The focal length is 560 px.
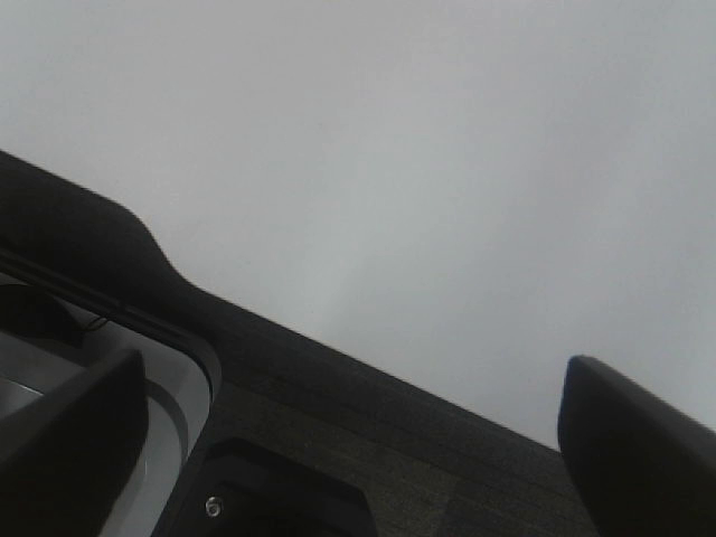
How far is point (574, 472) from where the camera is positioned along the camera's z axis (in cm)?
11.6

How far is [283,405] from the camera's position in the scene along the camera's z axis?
4.049 ft

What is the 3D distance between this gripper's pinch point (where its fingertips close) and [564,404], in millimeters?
44

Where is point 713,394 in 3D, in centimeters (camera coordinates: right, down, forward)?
(21.8, 9.0, 34.6)

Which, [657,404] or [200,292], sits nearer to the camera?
[657,404]

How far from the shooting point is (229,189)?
31.2cm

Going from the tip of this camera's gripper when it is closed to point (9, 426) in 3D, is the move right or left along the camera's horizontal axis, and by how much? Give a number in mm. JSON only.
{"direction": "left", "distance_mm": 52}

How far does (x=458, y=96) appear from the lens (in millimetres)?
329

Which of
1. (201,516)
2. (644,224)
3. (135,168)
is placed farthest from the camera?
(644,224)

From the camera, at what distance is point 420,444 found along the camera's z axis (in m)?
1.271

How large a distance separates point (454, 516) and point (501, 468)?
160 mm

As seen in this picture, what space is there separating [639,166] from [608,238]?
4.9 cm

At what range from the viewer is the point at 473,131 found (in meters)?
0.330

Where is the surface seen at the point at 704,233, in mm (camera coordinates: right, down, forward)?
(213, -9, 347)

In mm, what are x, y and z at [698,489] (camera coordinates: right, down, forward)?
(48, 34, 79)

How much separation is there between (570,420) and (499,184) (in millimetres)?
229

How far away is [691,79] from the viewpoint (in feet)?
1.142

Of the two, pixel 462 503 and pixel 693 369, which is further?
pixel 462 503

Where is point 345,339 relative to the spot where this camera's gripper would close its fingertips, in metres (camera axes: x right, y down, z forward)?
(-0.008, 0.021, 0.198)

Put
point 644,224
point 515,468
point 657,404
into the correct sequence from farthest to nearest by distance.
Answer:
point 515,468, point 644,224, point 657,404

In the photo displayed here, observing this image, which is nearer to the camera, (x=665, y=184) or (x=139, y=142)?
(x=139, y=142)

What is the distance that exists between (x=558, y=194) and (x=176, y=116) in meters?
0.225

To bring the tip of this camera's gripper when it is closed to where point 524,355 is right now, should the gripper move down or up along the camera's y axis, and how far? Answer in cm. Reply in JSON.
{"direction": "down", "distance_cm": 3.2}

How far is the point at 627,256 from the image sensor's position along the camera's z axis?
1.118 ft

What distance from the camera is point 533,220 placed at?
1.094 ft

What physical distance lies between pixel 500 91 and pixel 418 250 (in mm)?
106

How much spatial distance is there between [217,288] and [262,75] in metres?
0.122
